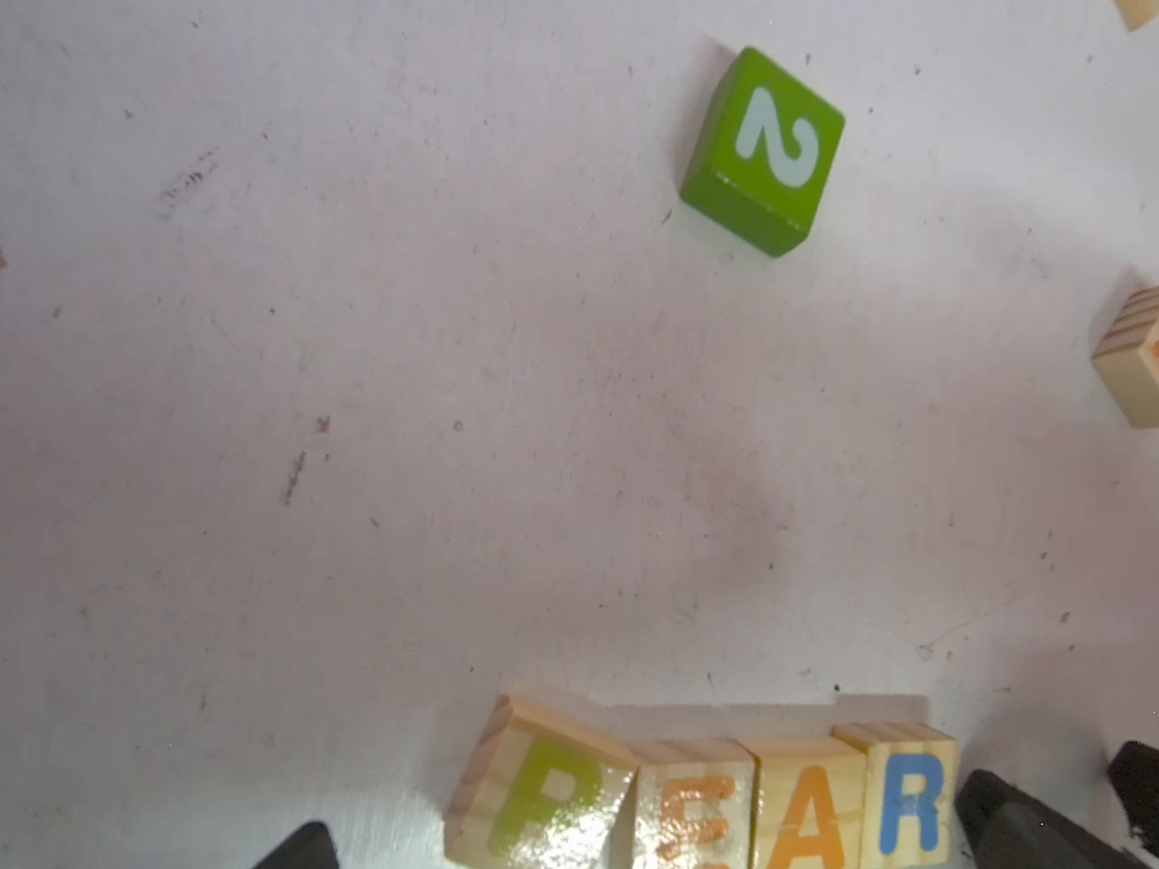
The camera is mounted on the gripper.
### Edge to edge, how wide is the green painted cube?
The span of the green painted cube from edge to edge is 3.1 centimetres.

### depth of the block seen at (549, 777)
The block seen at (549, 777) has a depth from the camera of 12.6 centimetres.

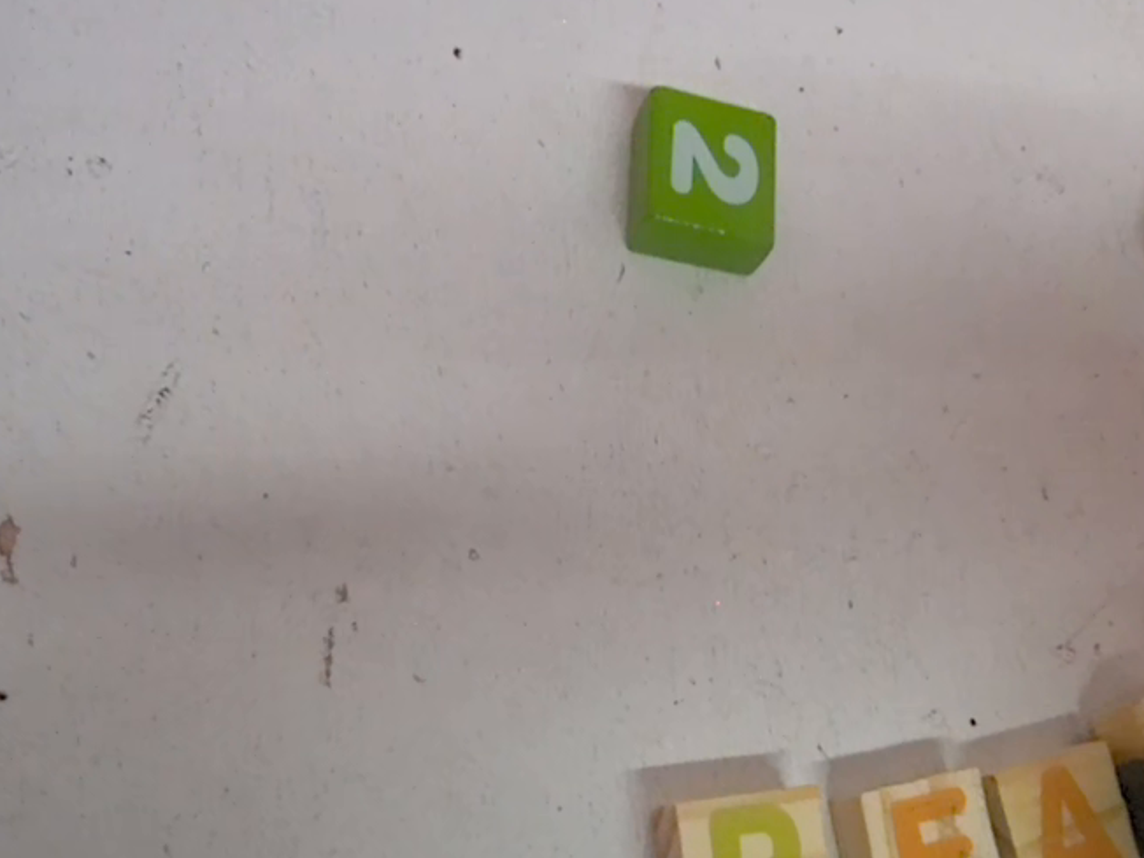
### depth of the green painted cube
The green painted cube has a depth from the camera of 24.9 centimetres.

